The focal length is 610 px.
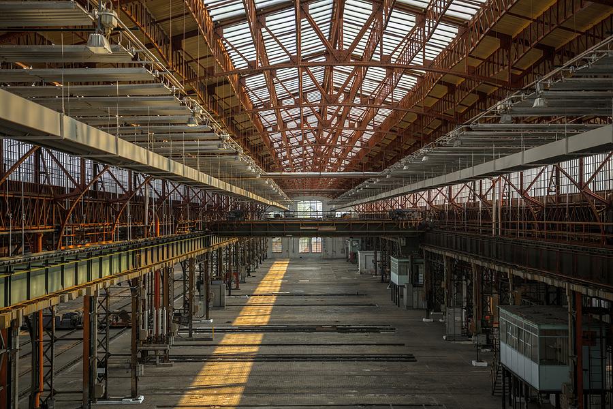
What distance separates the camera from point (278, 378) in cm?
2423

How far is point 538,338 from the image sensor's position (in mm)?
17578

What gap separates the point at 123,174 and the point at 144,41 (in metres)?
16.5

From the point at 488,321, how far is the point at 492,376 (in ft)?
24.2

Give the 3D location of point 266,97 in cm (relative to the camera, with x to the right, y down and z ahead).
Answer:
(-270, -722, 4141)

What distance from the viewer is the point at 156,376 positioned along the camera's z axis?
24625mm

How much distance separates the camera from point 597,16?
20.7 m

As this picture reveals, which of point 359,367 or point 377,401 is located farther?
point 359,367

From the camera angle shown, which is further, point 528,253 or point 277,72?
point 277,72

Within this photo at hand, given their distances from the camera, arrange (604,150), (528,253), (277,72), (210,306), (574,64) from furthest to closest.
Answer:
(210,306)
(277,72)
(574,64)
(528,253)
(604,150)

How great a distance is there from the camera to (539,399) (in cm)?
2022

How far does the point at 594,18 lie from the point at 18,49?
59.5 feet

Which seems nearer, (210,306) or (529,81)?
(529,81)

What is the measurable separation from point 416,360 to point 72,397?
14.3 m

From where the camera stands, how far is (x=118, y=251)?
19.6 metres

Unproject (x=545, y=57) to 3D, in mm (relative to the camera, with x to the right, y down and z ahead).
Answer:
(9786, -5999, 24984)

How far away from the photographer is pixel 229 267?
167 ft

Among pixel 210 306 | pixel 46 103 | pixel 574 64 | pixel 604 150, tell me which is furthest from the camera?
pixel 210 306

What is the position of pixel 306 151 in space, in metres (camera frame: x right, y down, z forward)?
(0.04, -5.70, 66.00)

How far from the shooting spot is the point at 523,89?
55.2 ft

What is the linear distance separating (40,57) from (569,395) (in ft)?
51.4

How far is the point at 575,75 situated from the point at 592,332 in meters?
7.39

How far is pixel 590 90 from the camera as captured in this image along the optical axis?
16.3 metres
